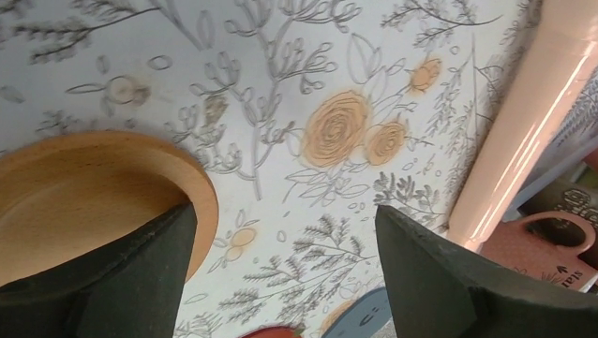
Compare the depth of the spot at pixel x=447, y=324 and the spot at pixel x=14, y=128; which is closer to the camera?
The spot at pixel x=447, y=324

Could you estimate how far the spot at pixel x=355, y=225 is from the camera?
9.6 in

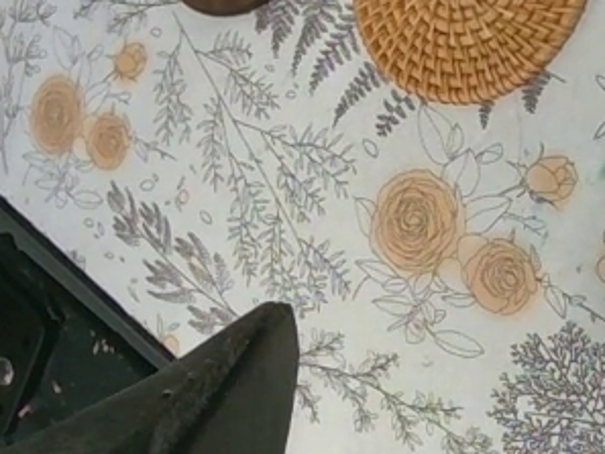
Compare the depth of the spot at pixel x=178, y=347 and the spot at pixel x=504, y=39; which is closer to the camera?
The spot at pixel x=504, y=39

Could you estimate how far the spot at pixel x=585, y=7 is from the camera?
11.5 in

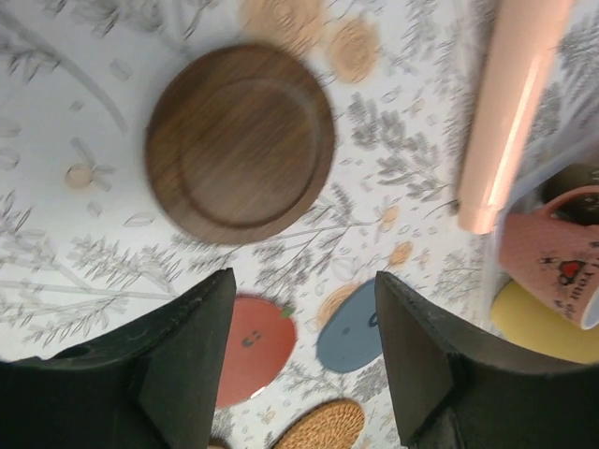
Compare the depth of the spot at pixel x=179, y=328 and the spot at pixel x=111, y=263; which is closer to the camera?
The spot at pixel x=179, y=328

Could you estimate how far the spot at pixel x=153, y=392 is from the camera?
2.8 in

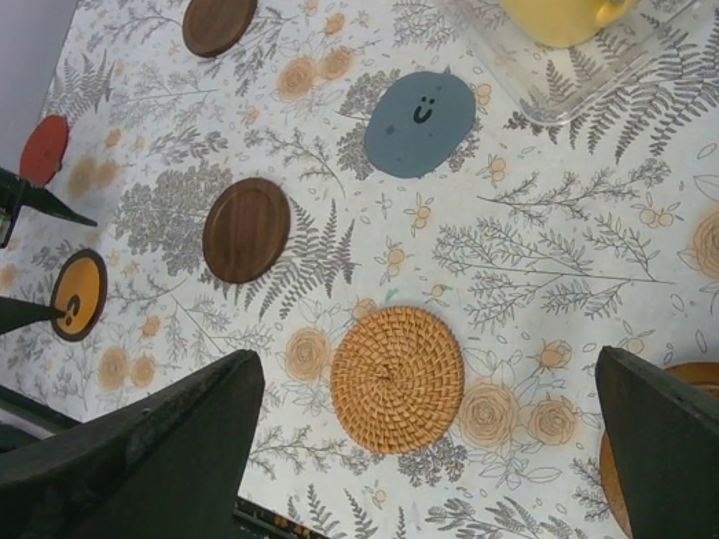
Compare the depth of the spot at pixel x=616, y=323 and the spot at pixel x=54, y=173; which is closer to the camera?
The spot at pixel x=616, y=323

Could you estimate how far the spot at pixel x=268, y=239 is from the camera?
19.1 in

